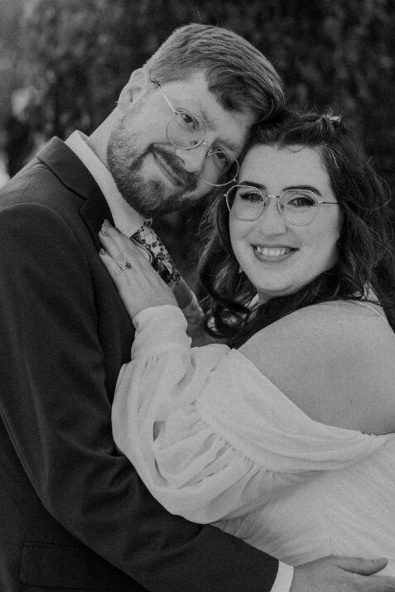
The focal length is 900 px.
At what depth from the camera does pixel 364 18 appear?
5054 mm

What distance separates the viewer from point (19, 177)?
6.68 feet

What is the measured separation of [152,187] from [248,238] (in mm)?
265

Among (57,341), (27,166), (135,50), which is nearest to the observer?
(57,341)

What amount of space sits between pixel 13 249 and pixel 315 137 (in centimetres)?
79

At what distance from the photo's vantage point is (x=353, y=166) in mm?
2173

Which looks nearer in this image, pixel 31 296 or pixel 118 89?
pixel 31 296

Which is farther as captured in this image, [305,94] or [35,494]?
[305,94]

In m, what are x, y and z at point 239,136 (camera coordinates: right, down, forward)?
(0.10, -0.39, 2.22)

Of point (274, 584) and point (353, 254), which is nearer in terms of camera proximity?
point (274, 584)

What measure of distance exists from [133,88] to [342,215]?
614 millimetres

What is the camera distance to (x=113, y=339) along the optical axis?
1.98 metres

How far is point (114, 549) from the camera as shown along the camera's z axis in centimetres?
178

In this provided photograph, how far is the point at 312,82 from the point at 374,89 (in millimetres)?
1503

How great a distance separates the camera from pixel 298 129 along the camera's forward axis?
215 cm

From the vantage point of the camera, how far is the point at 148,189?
7.10ft

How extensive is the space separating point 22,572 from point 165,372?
51 cm

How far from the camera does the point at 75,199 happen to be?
2020 mm

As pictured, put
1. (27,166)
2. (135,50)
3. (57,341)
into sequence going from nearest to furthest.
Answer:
1. (57,341)
2. (27,166)
3. (135,50)

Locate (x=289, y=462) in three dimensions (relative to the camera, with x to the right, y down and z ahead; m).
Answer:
(0.19, 0.34, 1.83)

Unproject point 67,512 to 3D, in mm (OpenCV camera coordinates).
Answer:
(-259, 432, 1778)

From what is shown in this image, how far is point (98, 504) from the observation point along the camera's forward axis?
1781mm

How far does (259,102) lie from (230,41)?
0.54ft
